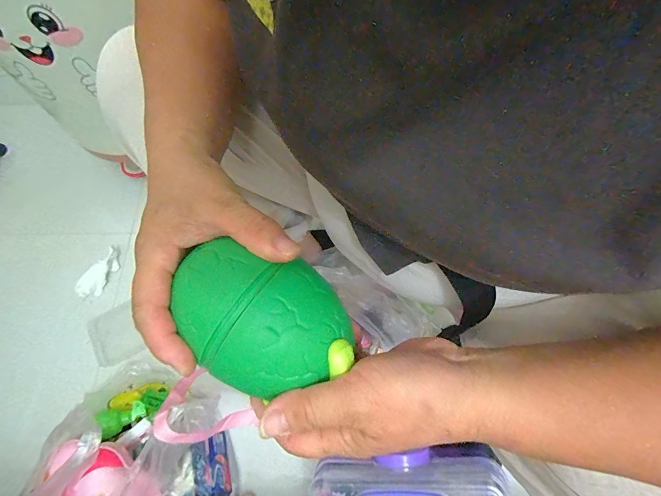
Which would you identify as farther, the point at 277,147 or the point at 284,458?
the point at 284,458

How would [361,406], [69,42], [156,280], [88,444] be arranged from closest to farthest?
[361,406], [156,280], [88,444], [69,42]

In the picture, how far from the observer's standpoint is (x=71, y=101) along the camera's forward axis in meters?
0.484

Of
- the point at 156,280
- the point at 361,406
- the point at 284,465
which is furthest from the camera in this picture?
the point at 284,465

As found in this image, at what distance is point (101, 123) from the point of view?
516mm

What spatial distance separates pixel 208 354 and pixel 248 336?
0.087 ft

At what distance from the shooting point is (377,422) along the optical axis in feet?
0.533

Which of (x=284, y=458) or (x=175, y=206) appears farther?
(x=284, y=458)

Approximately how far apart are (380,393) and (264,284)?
82mm

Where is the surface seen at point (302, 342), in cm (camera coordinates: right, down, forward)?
(-1.5, 5.1, 17.8)

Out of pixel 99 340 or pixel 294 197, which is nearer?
pixel 294 197

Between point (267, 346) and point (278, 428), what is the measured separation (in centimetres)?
4.3

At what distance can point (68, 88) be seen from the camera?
1.528 ft

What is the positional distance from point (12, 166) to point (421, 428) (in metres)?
1.084

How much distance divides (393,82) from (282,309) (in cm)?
17.2

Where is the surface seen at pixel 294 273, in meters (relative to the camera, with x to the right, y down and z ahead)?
(-0.021, 0.015, 0.194)

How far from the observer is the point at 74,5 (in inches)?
15.78

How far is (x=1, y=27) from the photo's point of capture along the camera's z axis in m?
0.383

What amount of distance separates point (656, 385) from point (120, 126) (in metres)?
0.467

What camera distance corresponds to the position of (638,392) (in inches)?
6.20

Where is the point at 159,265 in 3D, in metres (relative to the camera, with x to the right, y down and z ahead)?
(-0.097, 0.010, 0.187)

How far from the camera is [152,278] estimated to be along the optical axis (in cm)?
18.3

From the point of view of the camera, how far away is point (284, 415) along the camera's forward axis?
6.79 inches
